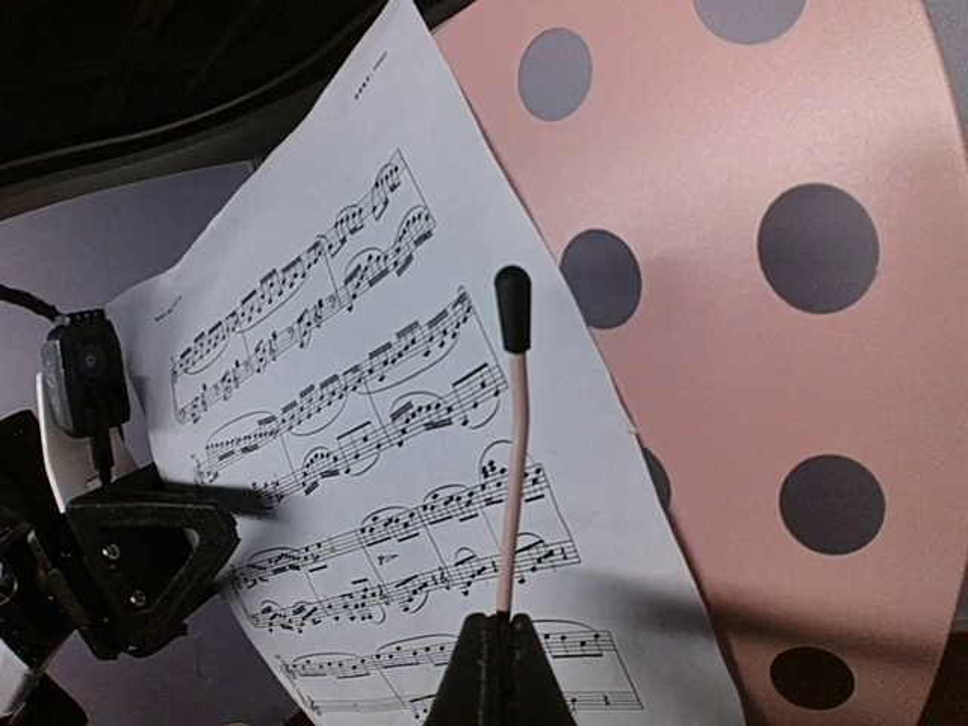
Are my finger tips less than 13cm off from the page at (348, 394)?
A. Yes B. No
A
